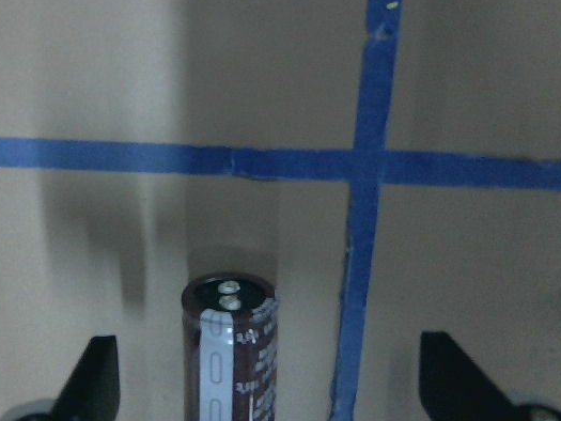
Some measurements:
Input: What 3D move, in the hand's own frame, puts the fingertips on the capacitor located at (229,307)?
Output: Left by 1 cm, up by 2 cm and back by 1 cm.
